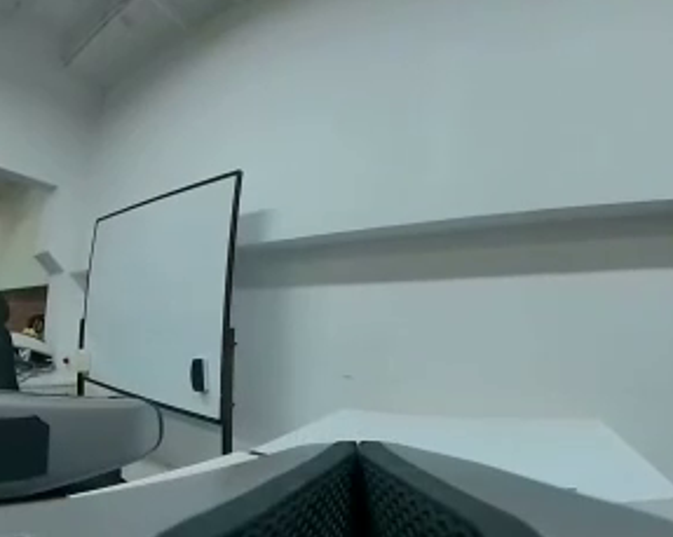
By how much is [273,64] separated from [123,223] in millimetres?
1077

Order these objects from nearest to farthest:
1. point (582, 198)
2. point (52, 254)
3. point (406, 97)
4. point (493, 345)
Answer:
1. point (582, 198)
2. point (493, 345)
3. point (406, 97)
4. point (52, 254)

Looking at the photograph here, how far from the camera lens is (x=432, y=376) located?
1.069 meters

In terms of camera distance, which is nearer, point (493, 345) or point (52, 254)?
point (493, 345)

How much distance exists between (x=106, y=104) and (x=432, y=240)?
305.0cm

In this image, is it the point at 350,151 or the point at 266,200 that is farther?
the point at 266,200

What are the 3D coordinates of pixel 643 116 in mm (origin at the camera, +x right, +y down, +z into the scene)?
(835, -430, 728)

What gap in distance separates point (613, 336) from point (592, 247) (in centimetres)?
26.4

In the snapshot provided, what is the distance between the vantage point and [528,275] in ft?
3.168

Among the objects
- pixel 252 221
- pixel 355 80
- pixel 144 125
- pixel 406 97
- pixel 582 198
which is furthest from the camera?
pixel 144 125

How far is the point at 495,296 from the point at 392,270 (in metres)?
0.360

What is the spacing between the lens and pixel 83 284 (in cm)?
221.5

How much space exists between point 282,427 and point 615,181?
1.410 meters

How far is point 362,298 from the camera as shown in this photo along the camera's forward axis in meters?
1.249

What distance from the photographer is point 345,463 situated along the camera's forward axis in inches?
3.79

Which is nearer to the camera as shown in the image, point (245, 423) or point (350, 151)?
point (350, 151)

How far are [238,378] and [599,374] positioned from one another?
136.4 centimetres

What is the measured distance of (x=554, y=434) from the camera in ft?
1.298

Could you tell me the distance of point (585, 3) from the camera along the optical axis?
0.843 metres

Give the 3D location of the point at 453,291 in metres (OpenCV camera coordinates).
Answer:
(0.371, 0.074, 1.081)

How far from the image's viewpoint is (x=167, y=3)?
6.179 ft

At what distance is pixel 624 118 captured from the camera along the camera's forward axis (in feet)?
2.480

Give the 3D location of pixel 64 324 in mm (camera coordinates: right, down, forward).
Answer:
(-2039, 406, 2308)
